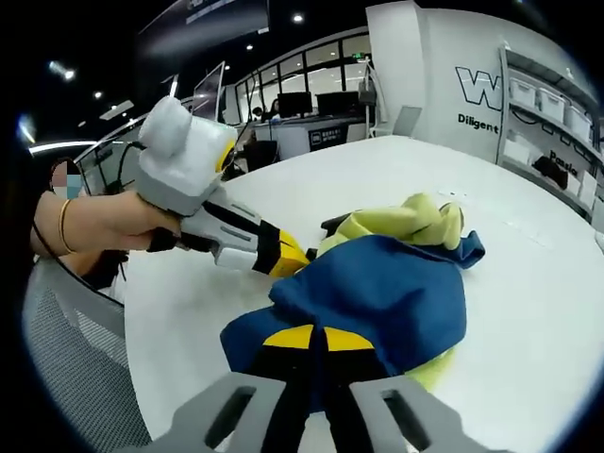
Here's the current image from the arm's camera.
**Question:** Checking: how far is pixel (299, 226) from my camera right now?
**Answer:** 28.5 cm from the camera.

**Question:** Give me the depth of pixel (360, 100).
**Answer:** About 200.7 cm from the camera.

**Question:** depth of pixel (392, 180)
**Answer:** Pixel (392, 180) sits about 39.8 cm away.

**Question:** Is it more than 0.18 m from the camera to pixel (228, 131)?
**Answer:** no

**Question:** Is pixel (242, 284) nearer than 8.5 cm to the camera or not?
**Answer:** no

